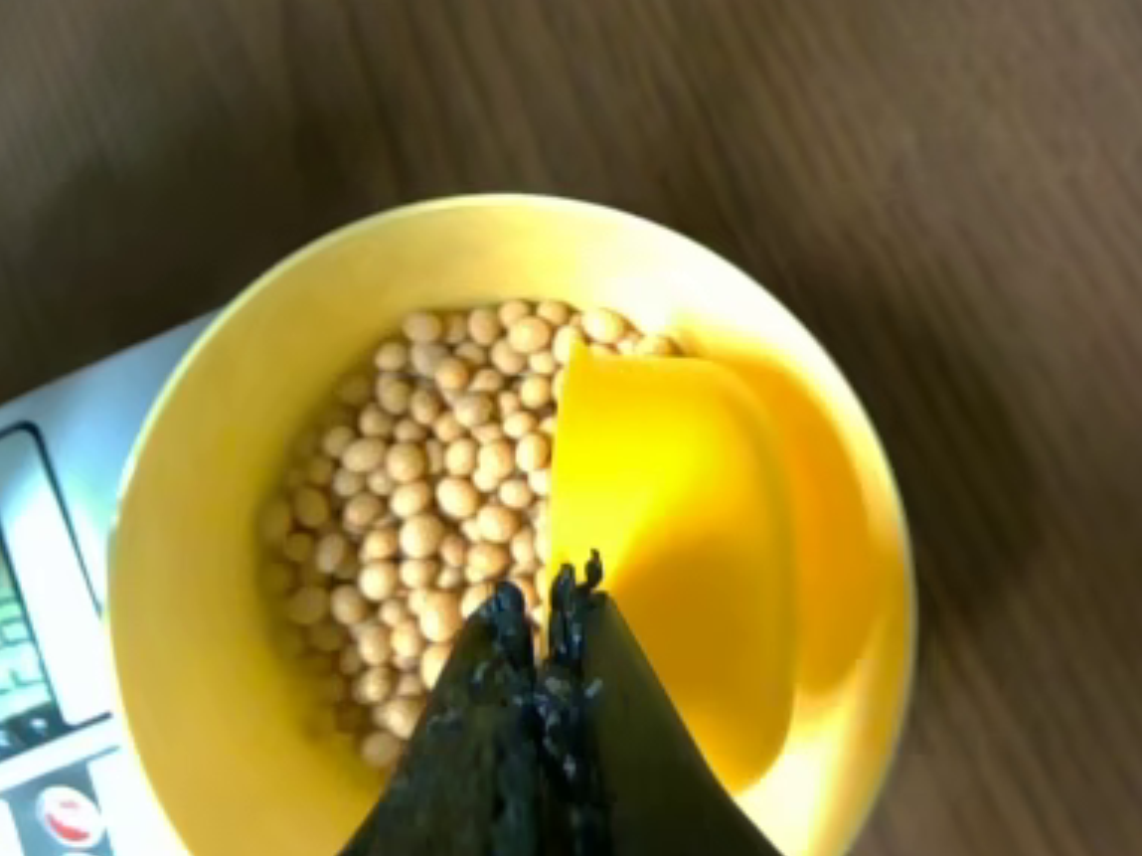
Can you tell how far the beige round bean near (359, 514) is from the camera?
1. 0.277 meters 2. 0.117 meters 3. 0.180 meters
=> 3. 0.180 meters
